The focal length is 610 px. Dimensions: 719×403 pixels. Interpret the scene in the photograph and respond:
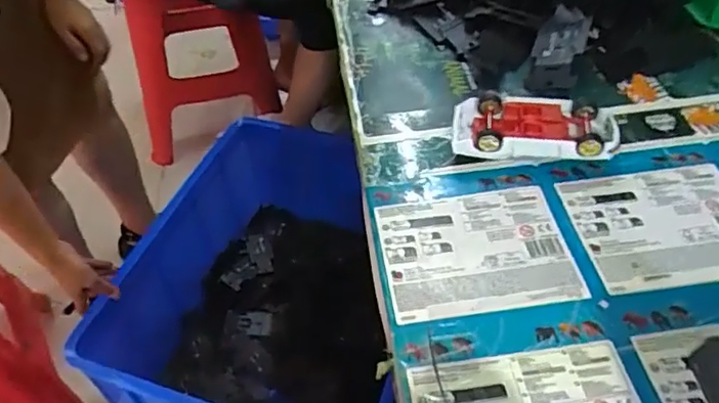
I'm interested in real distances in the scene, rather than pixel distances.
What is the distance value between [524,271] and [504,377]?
0.085 meters

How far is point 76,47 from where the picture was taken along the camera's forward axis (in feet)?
3.001

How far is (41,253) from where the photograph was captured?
2.705ft

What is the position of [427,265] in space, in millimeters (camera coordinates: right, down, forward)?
(49, 46, 438)

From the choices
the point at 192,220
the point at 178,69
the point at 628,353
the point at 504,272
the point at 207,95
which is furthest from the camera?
the point at 178,69

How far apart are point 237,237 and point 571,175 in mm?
906

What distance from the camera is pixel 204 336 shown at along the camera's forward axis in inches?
45.45

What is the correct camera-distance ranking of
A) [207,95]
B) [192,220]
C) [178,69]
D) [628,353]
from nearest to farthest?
1. [628,353]
2. [192,220]
3. [207,95]
4. [178,69]

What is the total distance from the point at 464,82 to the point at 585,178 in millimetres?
158

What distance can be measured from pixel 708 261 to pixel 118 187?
3.499 feet

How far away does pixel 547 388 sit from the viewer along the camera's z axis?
0.370 meters

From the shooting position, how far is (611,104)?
1.776 ft

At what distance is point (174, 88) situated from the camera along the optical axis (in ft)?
4.645

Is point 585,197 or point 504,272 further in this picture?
point 585,197

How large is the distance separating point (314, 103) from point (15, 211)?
91.6 centimetres

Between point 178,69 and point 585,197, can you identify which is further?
point 178,69

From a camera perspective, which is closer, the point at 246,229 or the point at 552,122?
the point at 552,122

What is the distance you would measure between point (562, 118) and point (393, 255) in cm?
18.9

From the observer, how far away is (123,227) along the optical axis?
51.14 inches

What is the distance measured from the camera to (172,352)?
1.140 m

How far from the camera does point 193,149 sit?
162.8 cm

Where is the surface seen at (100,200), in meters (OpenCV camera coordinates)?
(-0.523, -0.001, 1.223)

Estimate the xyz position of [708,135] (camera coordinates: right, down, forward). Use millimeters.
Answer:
(299, -57, 518)
